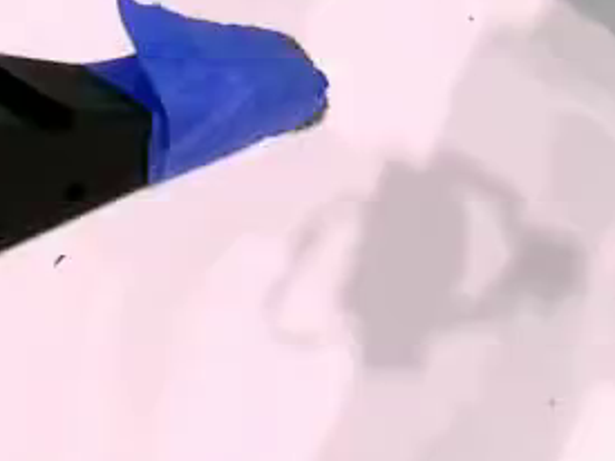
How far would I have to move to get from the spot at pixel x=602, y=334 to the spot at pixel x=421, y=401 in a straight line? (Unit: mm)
43 mm
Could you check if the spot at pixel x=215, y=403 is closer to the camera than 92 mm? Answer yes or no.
no
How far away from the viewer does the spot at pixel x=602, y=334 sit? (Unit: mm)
155 mm
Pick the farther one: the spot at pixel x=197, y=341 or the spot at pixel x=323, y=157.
the spot at pixel x=197, y=341
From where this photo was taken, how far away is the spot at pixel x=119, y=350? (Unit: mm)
245 mm
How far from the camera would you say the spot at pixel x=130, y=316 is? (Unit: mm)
240 mm
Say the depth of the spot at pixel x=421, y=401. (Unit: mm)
183 mm
